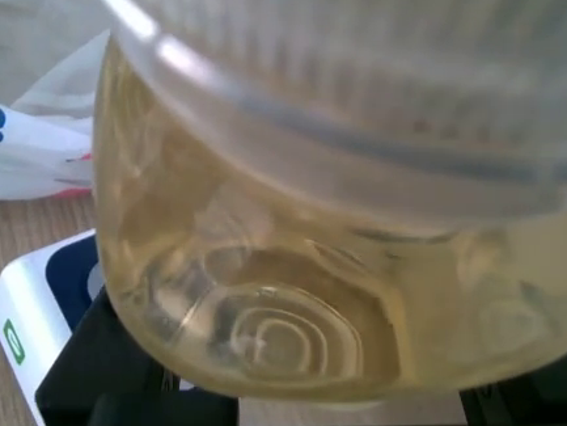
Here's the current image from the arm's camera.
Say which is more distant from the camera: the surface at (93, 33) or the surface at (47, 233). The surface at (93, 33).
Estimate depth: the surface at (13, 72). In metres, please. Roughly 0.225 m.
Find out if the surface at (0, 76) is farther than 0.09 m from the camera Yes.
